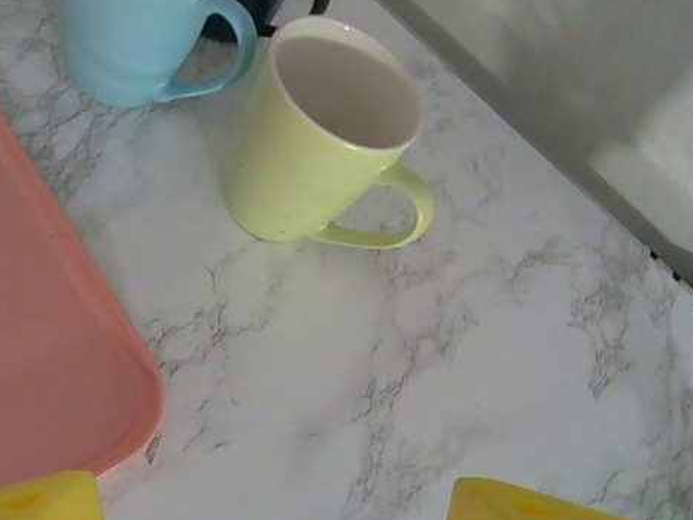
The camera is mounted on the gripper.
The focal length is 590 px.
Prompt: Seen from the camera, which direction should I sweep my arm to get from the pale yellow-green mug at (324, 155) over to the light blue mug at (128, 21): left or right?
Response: left

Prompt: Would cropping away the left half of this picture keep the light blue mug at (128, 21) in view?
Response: no

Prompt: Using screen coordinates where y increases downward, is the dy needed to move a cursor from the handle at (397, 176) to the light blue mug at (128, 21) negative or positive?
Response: negative

